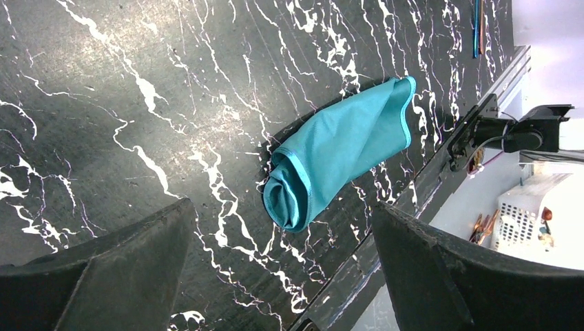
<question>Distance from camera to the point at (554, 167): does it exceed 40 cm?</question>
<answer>Yes.</answer>
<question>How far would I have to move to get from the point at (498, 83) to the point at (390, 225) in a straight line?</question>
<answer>72.2 cm.</answer>
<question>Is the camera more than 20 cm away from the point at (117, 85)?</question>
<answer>Yes.</answer>
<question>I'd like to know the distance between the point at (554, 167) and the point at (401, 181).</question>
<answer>67.0 cm.</answer>
